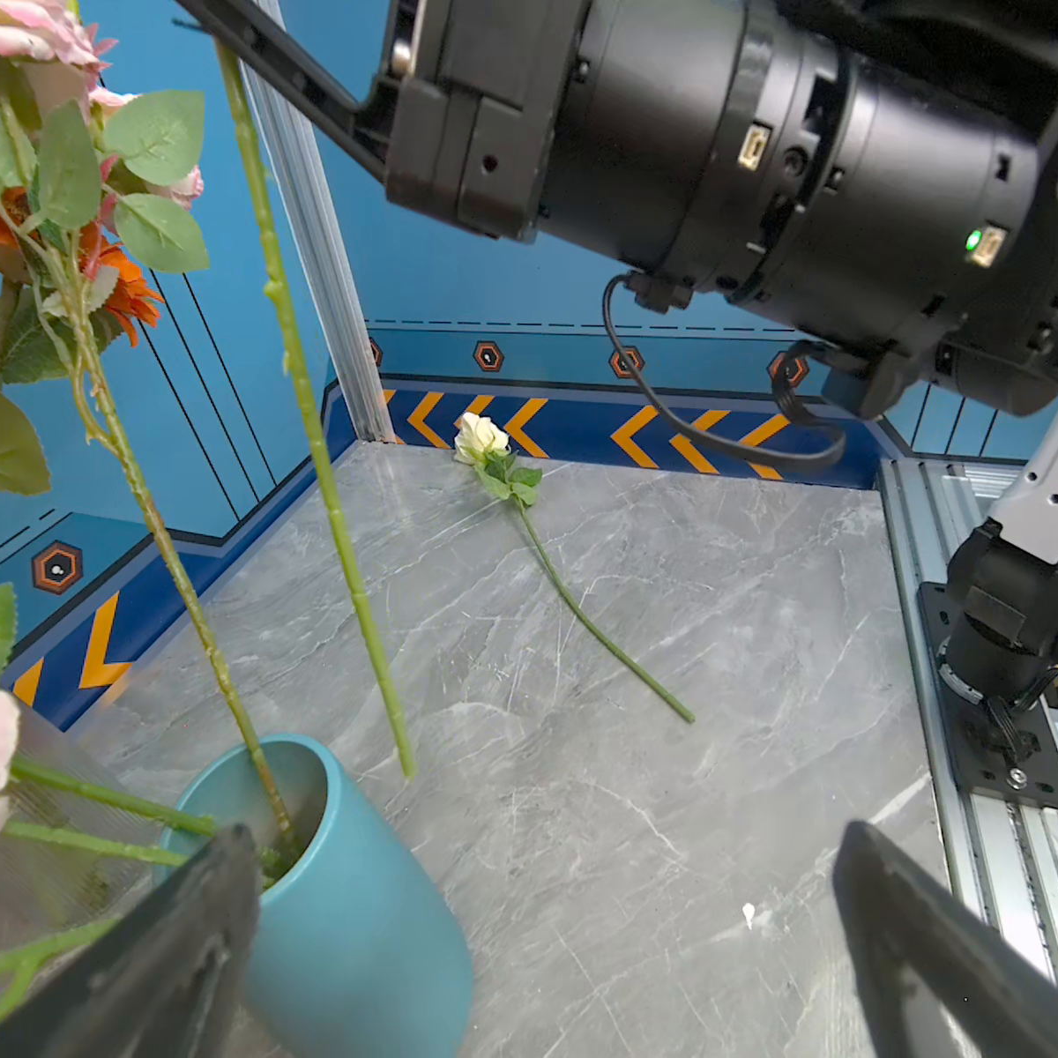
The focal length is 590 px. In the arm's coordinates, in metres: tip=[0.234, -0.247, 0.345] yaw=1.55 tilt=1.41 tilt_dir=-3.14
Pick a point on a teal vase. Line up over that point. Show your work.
Teal vase: at (361, 975)
Spot straight below the gripper: below the image
Gap right in the image ≈ -0.100 m
Gap up in the image ≈ 0.052 m
Image right, in the arm's axes = (cos(yaw), sin(yaw)) = (cos(1.55), sin(1.55)) = (0.021, 1.000)
Image up, in the arm's axes = (-sin(yaw), cos(yaw)) = (-1.000, 0.021)
Move = gap right × image right + gap up × image up = -0.100 × (0.021, 1.000) + 0.052 × (-1.000, 0.021) = (-0.054, -0.099) m
Target = tip + move = (0.234, -0.247) + (-0.054, -0.099) = (0.180, -0.346) m
Length of the move = √((-0.054)² + (-0.099)²) = 0.113 m
Lined up before moving (within 0.02 m)? 0.113 ≥ 0.02, so no
